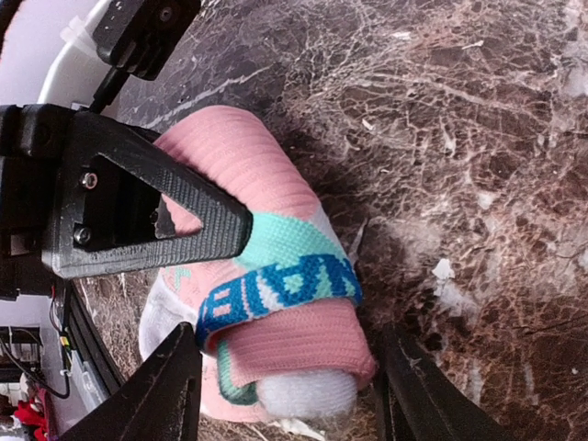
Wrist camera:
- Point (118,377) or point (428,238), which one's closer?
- Point (428,238).
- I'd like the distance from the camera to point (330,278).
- 0.080 m.
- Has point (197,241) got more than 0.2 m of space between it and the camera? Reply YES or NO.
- NO.
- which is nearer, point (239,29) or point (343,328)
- Point (343,328).
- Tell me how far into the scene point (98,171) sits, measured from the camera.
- 0.102 m.
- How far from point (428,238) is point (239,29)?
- 0.166 m.
